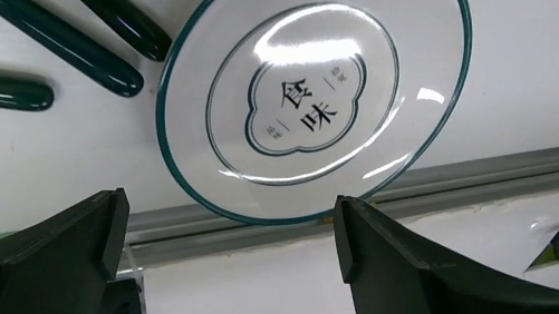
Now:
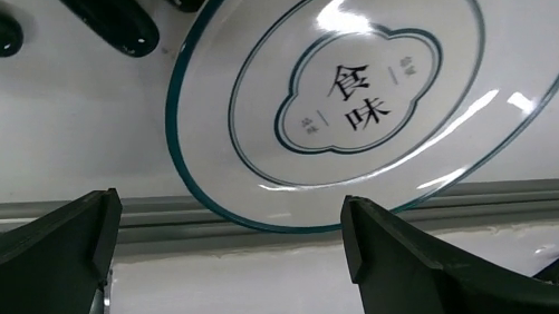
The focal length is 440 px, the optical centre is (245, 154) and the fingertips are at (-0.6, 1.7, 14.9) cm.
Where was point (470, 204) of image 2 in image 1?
[452, 188]
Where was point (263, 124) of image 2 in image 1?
[237, 136]
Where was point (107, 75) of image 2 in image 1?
[114, 114]
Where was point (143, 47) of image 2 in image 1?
[135, 90]
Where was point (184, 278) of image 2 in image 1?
[204, 280]
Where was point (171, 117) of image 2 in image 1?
[162, 136]
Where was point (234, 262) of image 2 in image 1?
[244, 259]
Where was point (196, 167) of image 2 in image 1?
[190, 174]
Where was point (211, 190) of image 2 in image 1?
[205, 192]
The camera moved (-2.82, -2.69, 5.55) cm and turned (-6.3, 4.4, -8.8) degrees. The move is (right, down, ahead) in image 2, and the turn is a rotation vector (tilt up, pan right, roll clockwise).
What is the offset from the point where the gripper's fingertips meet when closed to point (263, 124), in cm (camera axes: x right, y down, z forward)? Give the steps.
Same point in image 1: (237, 136)
Lens distortion: small
With the camera's turn undone = (237, 136) rotated by (6.3, -4.4, 8.8) degrees = (210, 83)
Disparity in x = 210 - 263 = -53 px
Pixels from centre = 210 - 245 = -35 px
Depth = (focal length * move right - pixels from centre * move ahead) / disparity = (440 * (-2.82) - (-35) * 5.55) / (-53) = (-1240.8 - (-194.25)) / (-53) = -1046.55 / (-53) = 19.7 cm
Right of the camera = (x - centre x) * depth / focal length = (263 - 245) * 19.7 / 440 = 0.8 cm
Down from the camera = (y - centre y) * depth / focal length = (124 - 154) * 19.7 / 440 = -1.3 cm
From the fingertips = (right, down, depth) - fingertips = (0.8, -1.3, 19.7) - (-0.6, 1.7, 14.9) = (1.4, -3.0, 4.8) cm
Between the fingers? no
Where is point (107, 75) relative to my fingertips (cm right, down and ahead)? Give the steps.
Same point in image 1: (114, 114)
Lens distortion: small
With the camera's turn undone = (114, 114) rotated by (6.3, -4.4, 8.8) degrees = (85, 40)
Disparity in y = 40 - 75 = -35 px
Pixels from centre = 40 - 154 = -114 px
Depth = (focal length * move down - pixels from centre * move ahead) / disparity = (440 * (-2.69) - (-114) * 5.55) / (-35) = (-1183.6 - (-632.7)) / (-35) = -550.9 / (-35) = 15.7 cm
Right of the camera = (x - centre x) * depth / focal length = (107 - 245) * 15.7 / 440 = -4.9 cm
Down from the camera = (y - centre y) * depth / focal length = (75 - 154) * 15.7 / 440 = -2.8 cm
From the fingertips = (right, down, depth) - fingertips = (-4.9, -2.8, 15.7) - (-0.6, 1.7, 14.9) = (-4.3, -4.5, 0.8) cm
Between the fingers? no
